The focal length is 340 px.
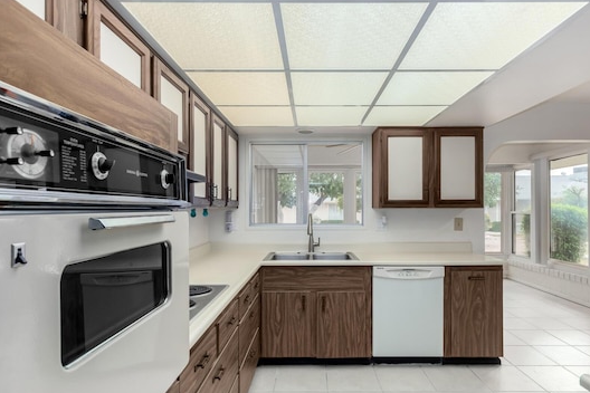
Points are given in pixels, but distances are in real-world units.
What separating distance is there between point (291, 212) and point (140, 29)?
2584 millimetres

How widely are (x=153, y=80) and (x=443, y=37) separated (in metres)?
1.35

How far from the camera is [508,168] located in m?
5.84

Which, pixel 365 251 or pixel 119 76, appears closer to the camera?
pixel 119 76

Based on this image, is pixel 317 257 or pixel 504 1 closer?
pixel 504 1

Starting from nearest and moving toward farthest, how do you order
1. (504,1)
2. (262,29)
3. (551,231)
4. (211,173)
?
(504,1) < (262,29) < (211,173) < (551,231)

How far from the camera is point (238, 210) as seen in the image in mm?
3624

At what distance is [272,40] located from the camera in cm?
163

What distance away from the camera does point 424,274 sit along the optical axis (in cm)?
280

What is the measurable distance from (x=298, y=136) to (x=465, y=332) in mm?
2414

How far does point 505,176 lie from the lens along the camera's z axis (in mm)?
6012

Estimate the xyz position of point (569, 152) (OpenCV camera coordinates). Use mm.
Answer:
(3849, -619, 4667)

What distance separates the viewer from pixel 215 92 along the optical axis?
2315 millimetres

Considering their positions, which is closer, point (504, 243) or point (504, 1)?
point (504, 1)

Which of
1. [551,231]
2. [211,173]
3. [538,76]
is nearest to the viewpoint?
[538,76]

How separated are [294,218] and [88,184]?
131 inches

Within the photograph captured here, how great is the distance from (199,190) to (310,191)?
5.93ft

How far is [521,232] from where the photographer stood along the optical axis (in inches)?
224

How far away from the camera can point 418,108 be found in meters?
2.66

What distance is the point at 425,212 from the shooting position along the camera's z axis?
11.5 ft

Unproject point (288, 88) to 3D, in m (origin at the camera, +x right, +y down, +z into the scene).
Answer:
(-0.04, -0.70, 2.25)

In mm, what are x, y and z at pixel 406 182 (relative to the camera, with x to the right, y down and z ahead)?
(1056, -131, 3216)

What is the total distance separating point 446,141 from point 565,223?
3032 millimetres
